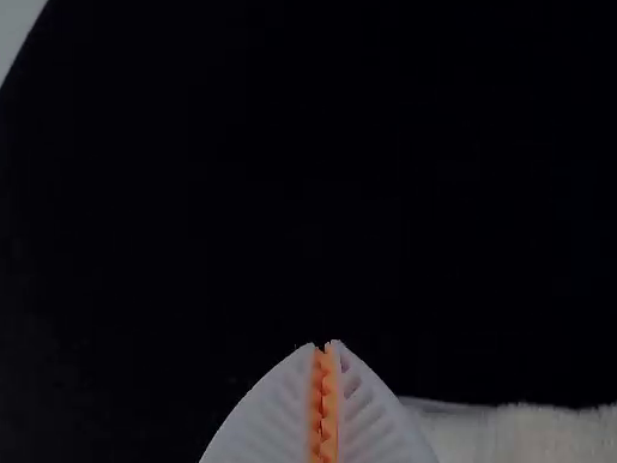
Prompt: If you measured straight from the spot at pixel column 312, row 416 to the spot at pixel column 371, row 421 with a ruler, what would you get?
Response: 11 mm.

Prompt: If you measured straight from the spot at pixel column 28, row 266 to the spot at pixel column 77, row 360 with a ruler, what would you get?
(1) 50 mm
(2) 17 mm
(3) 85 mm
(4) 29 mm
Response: (3)

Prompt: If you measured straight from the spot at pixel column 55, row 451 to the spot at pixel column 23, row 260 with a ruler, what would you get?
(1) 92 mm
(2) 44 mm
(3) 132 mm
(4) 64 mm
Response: (3)

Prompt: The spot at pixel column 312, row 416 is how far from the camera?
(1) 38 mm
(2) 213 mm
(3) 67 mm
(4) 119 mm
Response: (4)

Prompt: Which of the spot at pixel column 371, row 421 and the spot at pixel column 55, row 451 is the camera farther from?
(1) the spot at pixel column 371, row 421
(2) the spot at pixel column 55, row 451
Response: (2)

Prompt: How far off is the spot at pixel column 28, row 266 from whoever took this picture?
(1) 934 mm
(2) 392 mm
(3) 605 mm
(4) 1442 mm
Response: (2)

